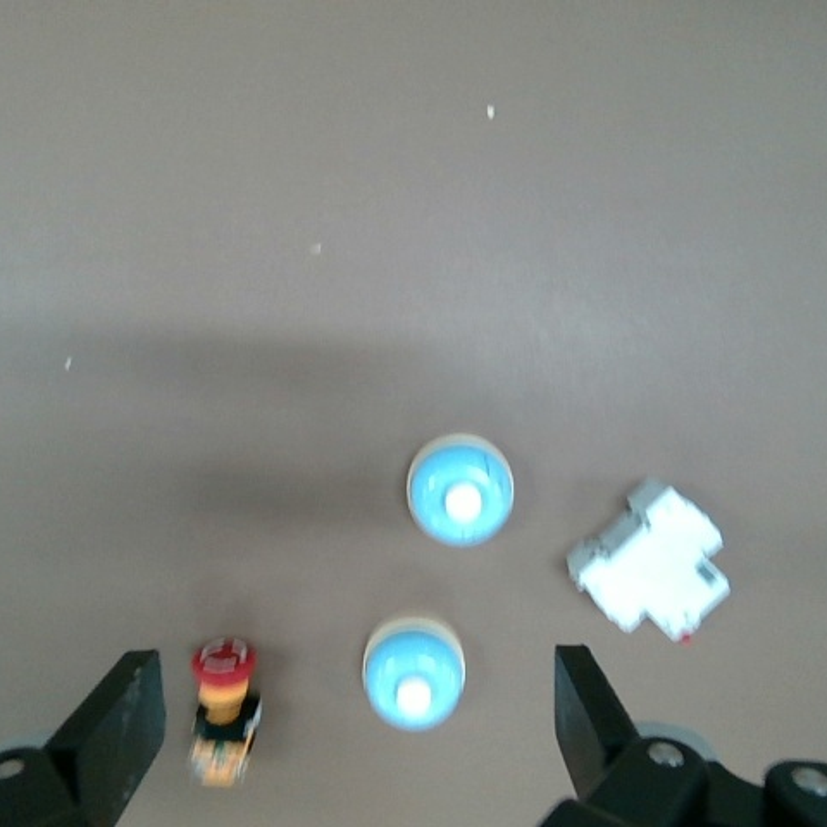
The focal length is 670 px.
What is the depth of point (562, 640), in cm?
42.0
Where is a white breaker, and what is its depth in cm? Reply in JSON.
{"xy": [648, 567], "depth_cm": 37.6}
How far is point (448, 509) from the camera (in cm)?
37.5
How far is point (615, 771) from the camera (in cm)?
10.2
